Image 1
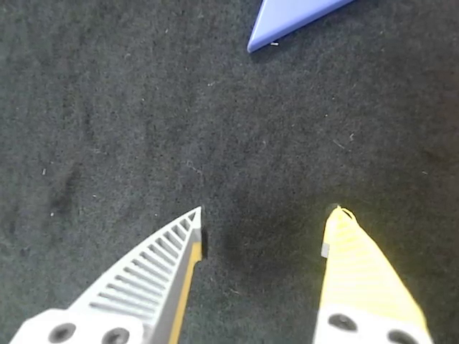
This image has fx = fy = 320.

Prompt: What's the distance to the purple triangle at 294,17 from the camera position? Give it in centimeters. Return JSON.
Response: {"result_cm": 13.4}

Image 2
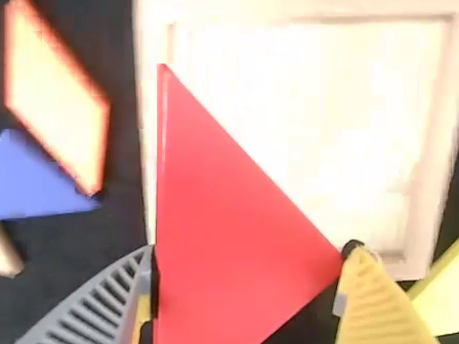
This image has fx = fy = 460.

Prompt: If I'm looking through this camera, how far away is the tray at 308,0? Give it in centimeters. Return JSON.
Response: {"result_cm": 17.5}

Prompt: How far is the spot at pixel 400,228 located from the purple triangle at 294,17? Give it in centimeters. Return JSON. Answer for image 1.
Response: {"result_cm": 9.7}

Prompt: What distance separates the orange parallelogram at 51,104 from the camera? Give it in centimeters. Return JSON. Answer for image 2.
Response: {"result_cm": 17.7}

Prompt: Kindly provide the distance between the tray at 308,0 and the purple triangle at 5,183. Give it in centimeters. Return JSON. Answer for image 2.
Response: {"result_cm": 13.5}

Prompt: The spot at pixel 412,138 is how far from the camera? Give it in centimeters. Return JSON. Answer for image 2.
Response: {"result_cm": 19.9}

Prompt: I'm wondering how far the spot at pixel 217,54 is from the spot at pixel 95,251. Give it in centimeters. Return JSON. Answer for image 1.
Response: {"result_cm": 10.4}

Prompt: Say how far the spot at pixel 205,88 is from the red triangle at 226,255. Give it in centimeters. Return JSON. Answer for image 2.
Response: {"result_cm": 8.1}

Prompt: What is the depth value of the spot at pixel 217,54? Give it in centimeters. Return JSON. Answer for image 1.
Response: {"result_cm": 14.3}

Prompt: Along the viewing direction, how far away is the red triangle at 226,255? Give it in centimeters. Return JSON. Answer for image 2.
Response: {"result_cm": 12.7}

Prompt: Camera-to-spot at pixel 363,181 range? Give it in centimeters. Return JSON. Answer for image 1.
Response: {"result_cm": 13.6}

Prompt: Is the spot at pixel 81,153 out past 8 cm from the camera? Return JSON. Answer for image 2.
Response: {"result": true}

